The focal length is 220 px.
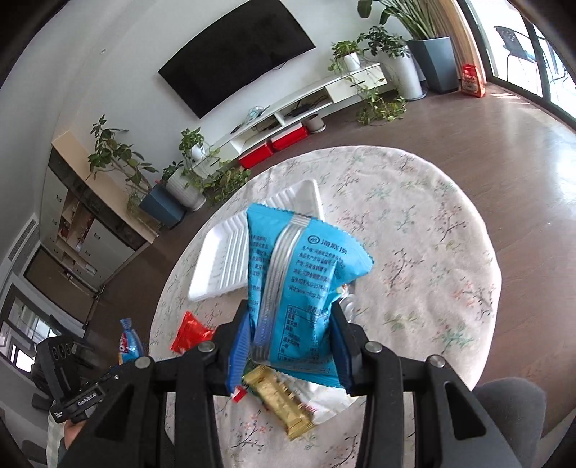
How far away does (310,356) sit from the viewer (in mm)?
95

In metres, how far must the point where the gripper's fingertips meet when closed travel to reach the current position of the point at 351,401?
0.114

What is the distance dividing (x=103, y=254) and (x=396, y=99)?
4.594m

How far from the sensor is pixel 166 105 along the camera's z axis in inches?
64.95

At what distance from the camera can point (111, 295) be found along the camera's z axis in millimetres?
2736

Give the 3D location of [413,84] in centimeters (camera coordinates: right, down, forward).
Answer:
(106.9, -143.2, 126.8)

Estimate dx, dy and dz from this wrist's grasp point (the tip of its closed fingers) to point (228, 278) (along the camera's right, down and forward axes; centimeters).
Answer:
(-11.1, 1.5, 25.9)

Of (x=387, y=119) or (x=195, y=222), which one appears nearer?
(x=387, y=119)

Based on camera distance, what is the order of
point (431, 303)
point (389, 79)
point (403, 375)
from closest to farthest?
point (403, 375) → point (431, 303) → point (389, 79)

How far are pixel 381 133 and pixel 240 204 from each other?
1.295 m

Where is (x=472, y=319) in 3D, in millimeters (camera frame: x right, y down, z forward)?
(170, 64, 144)

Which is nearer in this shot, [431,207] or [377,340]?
[377,340]

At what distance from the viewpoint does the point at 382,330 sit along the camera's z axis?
0.646 feet

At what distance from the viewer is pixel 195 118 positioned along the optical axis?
5.952 ft

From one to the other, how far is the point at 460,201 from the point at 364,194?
0.154m

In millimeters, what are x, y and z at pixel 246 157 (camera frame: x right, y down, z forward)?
(-423, -915, 2017)

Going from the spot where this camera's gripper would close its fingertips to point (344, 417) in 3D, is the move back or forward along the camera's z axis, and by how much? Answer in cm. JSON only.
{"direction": "forward", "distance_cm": 3.0}

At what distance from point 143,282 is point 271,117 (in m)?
2.236

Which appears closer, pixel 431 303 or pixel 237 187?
pixel 431 303

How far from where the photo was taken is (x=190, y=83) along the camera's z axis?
1501mm

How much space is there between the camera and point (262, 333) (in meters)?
0.100

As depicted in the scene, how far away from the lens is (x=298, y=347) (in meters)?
0.095

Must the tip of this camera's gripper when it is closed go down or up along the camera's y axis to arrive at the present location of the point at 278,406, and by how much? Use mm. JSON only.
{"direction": "down", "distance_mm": 118}

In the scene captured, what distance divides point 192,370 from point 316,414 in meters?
0.153

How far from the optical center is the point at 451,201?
0.227m

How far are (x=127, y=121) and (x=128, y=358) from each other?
2.694m

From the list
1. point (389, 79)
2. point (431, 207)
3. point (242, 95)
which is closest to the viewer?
point (431, 207)
